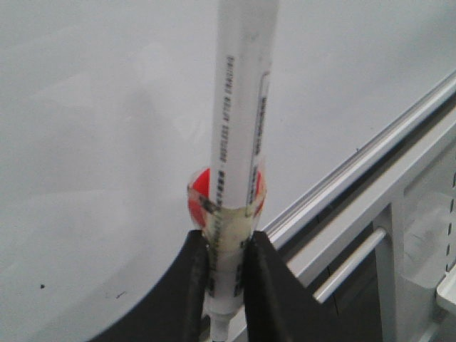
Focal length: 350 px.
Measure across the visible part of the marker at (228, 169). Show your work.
True size ≈ 1.5 cm
Edge pixels: (210, 168), (258, 171)
Apparent size = √((258 - 210)² + (171 - 168)²) = 48 px
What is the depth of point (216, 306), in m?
0.126
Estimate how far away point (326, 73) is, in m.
0.209
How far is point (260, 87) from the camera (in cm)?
9.5
